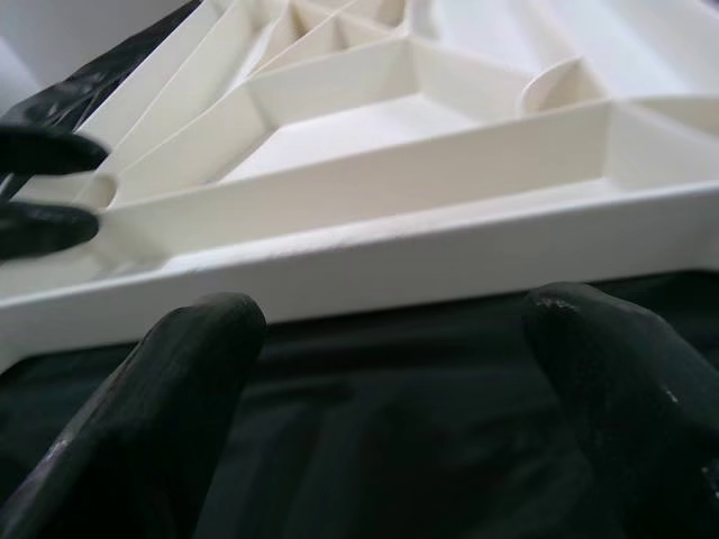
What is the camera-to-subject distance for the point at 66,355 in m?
0.194

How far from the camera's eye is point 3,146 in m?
0.236

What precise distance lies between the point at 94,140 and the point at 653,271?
0.270m

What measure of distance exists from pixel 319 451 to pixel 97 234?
0.528 feet

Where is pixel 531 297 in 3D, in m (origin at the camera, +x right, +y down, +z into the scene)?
(0.036, 0.008, 0.095)

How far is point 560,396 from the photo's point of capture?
0.085 metres

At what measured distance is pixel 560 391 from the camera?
0.085 meters

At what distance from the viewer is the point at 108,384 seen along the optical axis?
0.064 m

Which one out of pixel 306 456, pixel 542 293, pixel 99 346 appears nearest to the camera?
pixel 542 293

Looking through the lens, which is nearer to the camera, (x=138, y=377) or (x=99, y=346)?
(x=138, y=377)

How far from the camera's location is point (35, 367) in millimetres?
194

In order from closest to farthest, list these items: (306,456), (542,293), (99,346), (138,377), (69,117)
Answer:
(138,377)
(542,293)
(306,456)
(99,346)
(69,117)

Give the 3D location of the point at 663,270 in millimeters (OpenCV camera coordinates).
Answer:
(90, 3, 134)

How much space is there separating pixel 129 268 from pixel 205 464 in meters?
0.186

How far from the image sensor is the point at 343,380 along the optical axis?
0.477 ft

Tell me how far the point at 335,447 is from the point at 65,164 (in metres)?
0.218

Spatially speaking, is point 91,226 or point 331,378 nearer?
point 331,378

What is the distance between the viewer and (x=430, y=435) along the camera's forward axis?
0.126 meters

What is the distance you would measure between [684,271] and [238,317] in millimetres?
129

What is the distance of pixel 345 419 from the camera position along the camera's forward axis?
137 millimetres

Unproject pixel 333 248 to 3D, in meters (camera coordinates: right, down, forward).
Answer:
(-0.008, -0.004, 0.135)

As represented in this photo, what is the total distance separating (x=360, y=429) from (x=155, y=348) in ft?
0.266

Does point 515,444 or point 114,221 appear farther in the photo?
point 114,221
